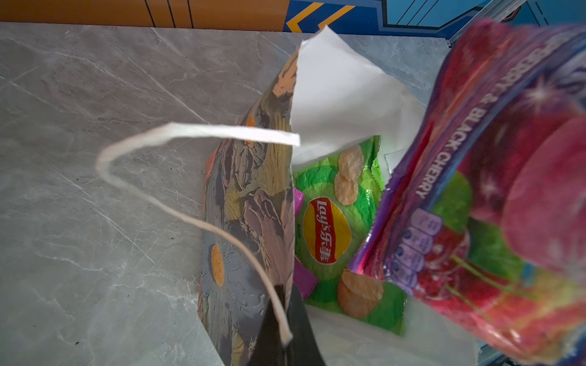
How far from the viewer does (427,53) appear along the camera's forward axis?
0.592 m

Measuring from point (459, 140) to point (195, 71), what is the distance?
44.0cm

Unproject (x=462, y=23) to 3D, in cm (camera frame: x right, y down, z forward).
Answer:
(53.1, -43.9, 61.6)

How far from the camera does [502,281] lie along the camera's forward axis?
0.236 ft

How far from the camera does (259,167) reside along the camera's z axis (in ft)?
0.370

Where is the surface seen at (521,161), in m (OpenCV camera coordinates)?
(0.081, -0.006, 0.070)

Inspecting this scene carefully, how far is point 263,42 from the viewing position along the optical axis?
45.7 centimetres

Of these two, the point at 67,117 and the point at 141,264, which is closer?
the point at 141,264

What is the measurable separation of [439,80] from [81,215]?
43.9 centimetres

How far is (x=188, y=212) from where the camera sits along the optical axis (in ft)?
1.110

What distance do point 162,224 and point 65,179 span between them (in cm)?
15.2

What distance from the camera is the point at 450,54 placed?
4.02 inches

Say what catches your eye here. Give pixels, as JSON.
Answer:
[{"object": "magenta packet", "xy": [305, 281]}, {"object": "white cord handle", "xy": [177, 133]}]

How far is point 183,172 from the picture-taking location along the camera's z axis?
1.151 ft

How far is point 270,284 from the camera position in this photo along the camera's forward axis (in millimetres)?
86

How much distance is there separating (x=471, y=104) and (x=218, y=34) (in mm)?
485

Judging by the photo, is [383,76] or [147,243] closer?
[383,76]

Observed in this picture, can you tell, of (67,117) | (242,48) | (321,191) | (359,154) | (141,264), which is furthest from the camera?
(242,48)
